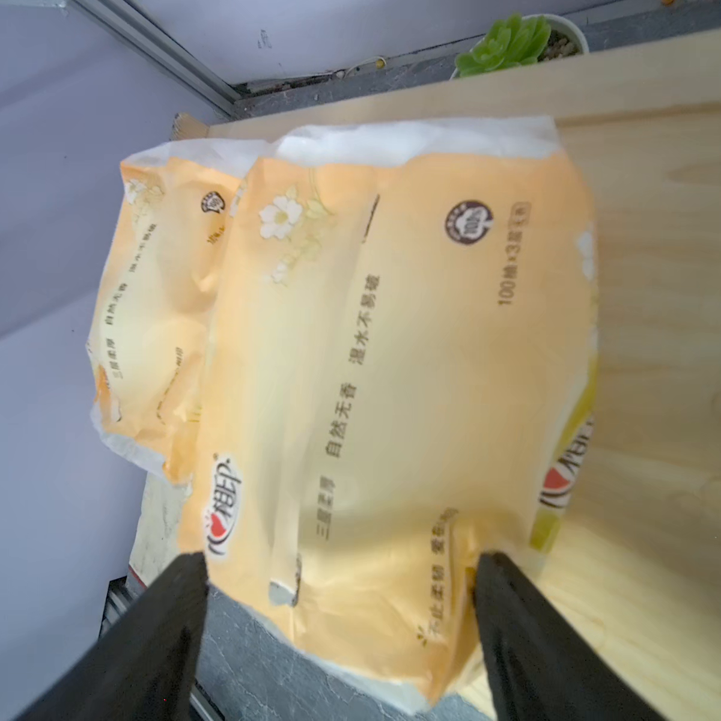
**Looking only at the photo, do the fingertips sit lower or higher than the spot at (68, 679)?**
higher

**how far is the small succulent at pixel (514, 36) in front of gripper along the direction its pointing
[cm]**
24.2 cm

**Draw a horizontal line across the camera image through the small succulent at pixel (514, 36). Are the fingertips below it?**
yes

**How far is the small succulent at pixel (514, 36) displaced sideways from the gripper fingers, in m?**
0.107 m right

